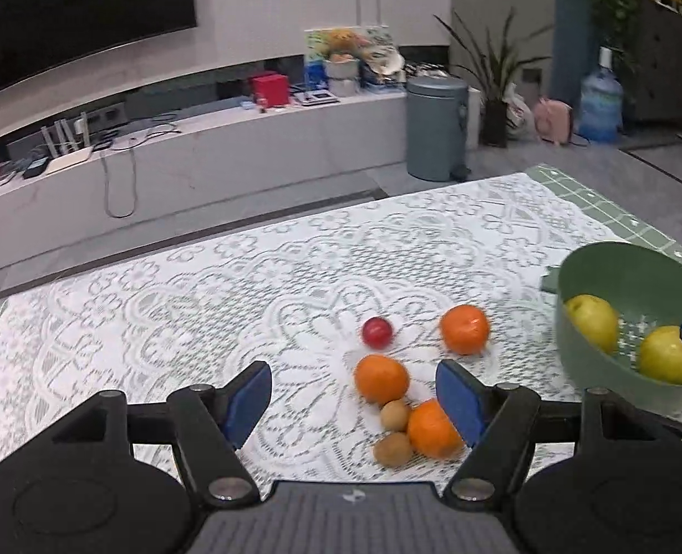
1. Which of the spot at 198,137 and the grey floor at 656,165 is at the front, depth-wise?
A: the grey floor at 656,165
B: the spot at 198,137
B
2. Along the viewing direction, how far away is the spot at 510,451?
A: 0.123m
B: 0.071m
B
3. From this vantage point, how far off is the spot at 405,72?
A: 1.737m
B: 0.703m
C: 1.105m
A
